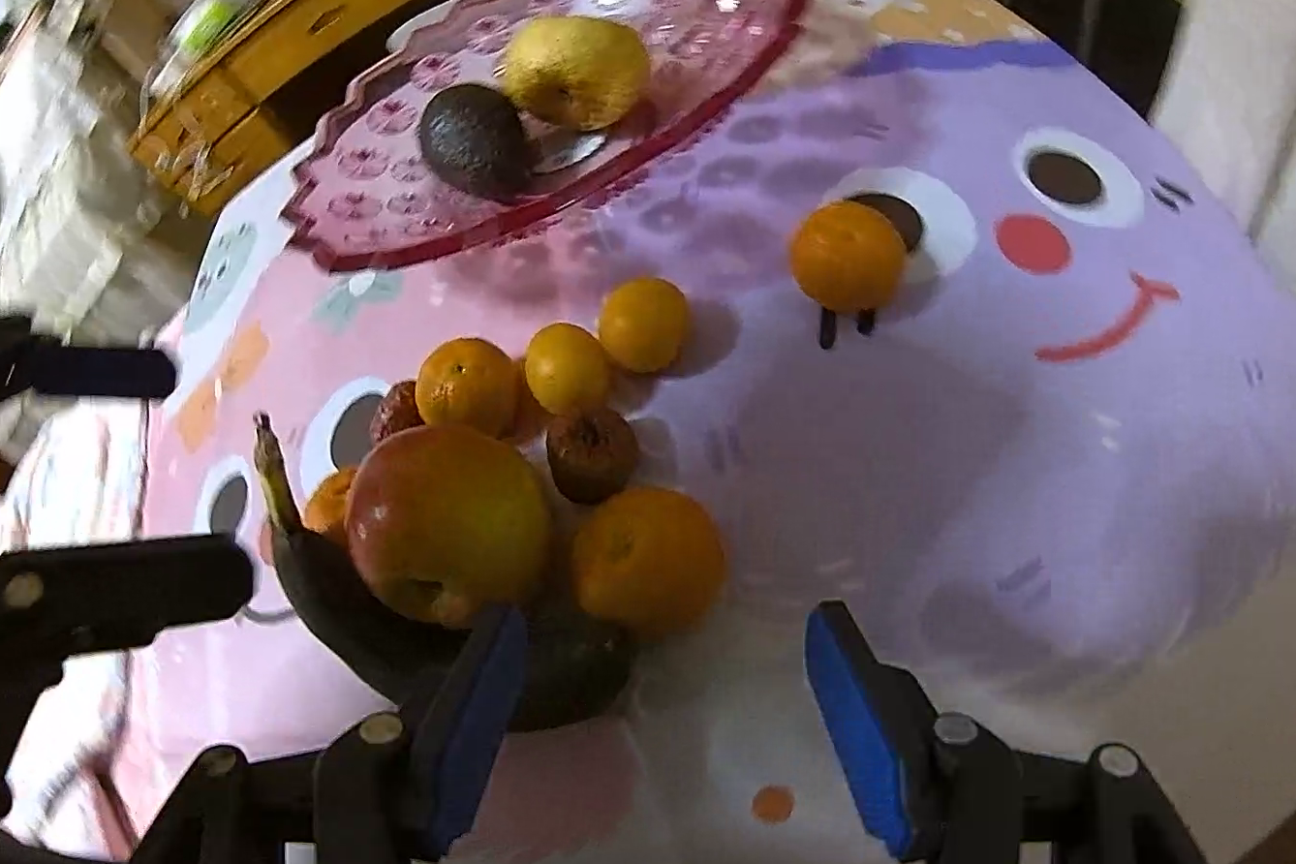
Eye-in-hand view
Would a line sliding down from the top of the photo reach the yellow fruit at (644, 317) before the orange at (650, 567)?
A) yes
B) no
A)
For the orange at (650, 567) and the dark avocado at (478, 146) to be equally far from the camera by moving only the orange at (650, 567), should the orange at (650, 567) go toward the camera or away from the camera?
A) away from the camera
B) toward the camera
A)
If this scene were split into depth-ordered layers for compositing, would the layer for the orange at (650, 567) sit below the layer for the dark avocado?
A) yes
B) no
B)
